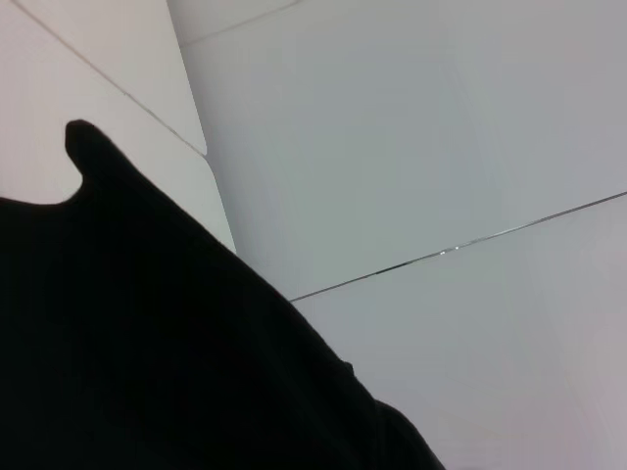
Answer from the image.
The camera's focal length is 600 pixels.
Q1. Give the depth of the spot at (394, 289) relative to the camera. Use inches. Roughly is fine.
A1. It's roughly 28 inches from the lens.

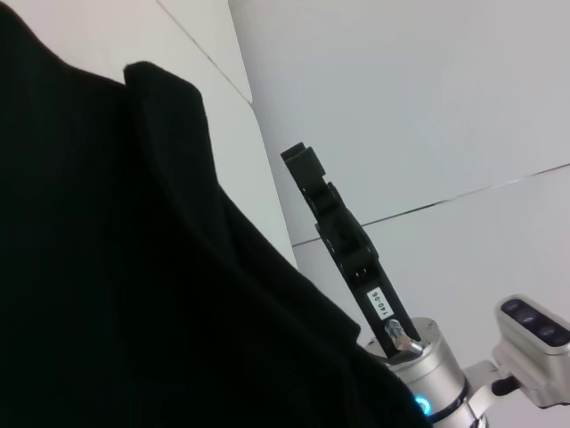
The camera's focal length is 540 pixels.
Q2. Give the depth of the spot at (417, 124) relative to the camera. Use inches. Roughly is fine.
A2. It's roughly 27 inches from the lens.

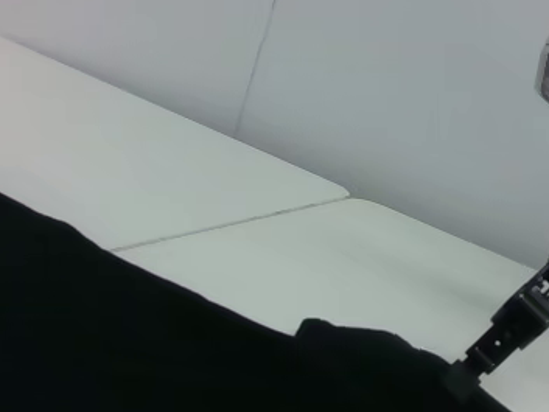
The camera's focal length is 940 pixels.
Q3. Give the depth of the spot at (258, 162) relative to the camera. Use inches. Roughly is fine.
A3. It's roughly 38 inches from the lens.

